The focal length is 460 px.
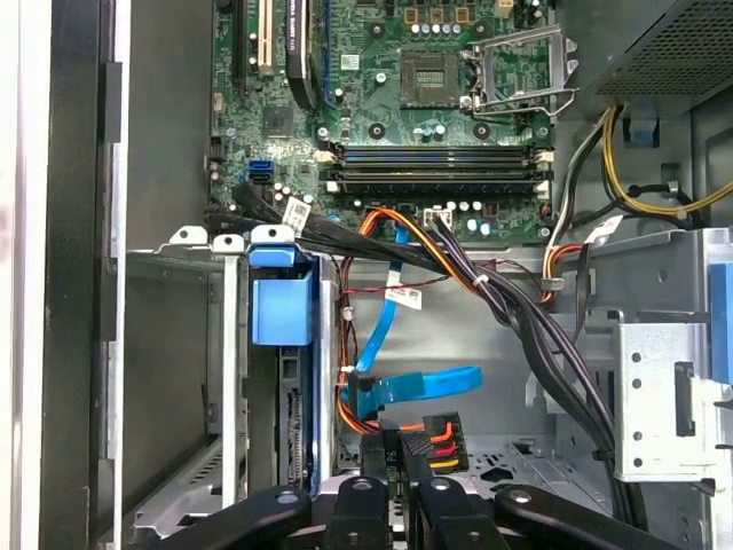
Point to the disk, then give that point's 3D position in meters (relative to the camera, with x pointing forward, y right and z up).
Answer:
[292,425], at (0.185, -0.029, -0.059)

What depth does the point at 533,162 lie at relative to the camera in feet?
1.015

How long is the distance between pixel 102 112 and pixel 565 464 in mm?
324

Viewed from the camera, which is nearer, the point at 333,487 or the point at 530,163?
the point at 333,487

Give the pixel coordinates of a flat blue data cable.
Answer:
(418, 384)

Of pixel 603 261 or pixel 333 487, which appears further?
pixel 603 261

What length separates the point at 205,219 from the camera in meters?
0.301

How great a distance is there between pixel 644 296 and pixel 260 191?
0.234 meters

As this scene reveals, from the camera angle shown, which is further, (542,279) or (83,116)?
(542,279)

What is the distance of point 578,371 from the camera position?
223 mm

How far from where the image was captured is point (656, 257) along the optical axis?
0.204 m

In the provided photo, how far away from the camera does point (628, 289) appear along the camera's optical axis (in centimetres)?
22.9

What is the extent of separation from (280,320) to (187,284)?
140 mm

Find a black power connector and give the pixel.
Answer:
(434,440)

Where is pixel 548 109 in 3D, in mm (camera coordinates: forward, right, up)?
(311, 127, 118)

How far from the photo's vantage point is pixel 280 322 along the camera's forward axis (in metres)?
0.180

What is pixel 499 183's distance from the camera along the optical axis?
0.293 m

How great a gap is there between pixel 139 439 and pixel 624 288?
252 mm

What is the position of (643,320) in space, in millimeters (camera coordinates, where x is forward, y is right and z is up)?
(214, 132, -19)

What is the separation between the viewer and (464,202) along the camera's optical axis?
0.310m
